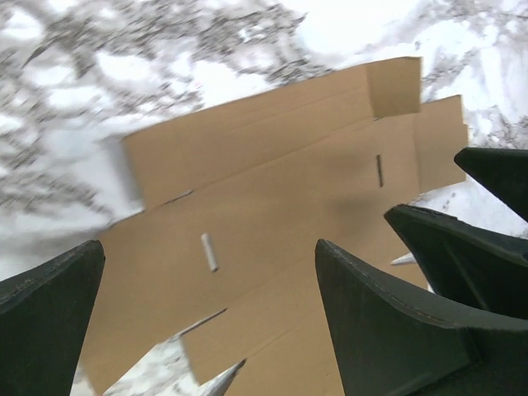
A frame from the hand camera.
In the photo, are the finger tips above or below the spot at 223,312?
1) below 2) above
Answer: 2)
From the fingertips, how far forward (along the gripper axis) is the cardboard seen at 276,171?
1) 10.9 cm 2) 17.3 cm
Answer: 1)
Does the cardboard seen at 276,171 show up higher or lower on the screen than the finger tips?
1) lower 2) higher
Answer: 2)
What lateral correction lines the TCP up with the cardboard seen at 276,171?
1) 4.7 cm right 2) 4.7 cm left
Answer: 1)
